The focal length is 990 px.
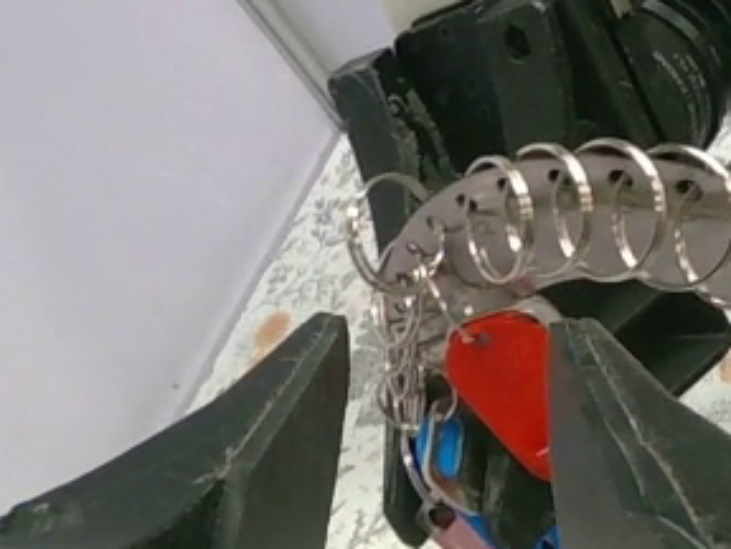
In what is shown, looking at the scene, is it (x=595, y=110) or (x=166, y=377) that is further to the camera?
(x=166, y=377)

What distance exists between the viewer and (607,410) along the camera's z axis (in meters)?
0.10

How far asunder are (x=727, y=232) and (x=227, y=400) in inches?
3.12

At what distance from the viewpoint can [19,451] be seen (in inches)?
33.44

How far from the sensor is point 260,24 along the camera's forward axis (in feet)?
3.41

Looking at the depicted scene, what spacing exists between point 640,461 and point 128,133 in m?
0.88

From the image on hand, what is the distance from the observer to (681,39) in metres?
0.26

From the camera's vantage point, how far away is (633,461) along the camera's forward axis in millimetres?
88

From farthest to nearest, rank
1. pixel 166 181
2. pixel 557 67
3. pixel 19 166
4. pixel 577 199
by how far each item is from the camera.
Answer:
pixel 166 181 → pixel 19 166 → pixel 557 67 → pixel 577 199

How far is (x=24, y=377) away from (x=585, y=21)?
28.93 inches

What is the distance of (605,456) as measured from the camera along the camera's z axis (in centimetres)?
9.2

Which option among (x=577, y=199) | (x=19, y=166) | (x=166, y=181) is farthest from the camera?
(x=166, y=181)

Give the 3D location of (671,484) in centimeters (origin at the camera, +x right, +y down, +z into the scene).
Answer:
(2.6, 1.8, 8.3)

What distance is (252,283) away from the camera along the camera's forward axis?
40.12 inches

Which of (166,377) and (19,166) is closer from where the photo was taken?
(19,166)

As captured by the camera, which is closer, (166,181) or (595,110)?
(595,110)

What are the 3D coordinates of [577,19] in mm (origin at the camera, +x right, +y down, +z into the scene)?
(46, -55, 208)

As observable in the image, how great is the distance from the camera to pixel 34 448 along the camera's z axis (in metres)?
0.86

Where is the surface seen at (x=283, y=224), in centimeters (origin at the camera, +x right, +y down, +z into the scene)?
(-8.5, -5.4, 106.5)

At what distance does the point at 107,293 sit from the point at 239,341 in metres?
0.13

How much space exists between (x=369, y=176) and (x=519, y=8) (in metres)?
0.07

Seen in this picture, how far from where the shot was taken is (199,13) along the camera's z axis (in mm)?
983

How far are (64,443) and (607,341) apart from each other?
81.7 cm
